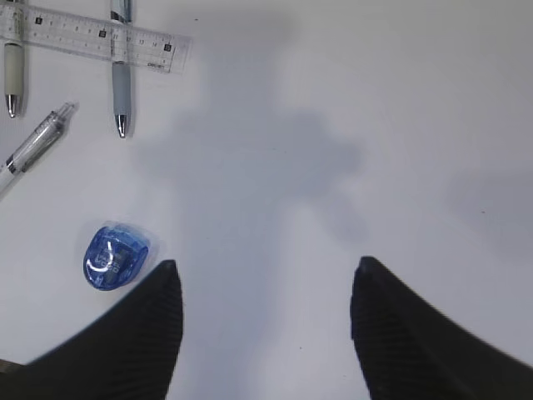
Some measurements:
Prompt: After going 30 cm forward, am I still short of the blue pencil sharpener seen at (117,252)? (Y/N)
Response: N

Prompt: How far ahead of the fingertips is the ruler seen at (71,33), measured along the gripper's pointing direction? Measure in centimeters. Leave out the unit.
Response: 23.4

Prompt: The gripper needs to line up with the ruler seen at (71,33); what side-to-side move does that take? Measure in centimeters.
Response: 14.1 to the left

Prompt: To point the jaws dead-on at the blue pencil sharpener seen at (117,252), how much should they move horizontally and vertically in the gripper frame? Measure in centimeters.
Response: 9.8 to the left; 8.6 down

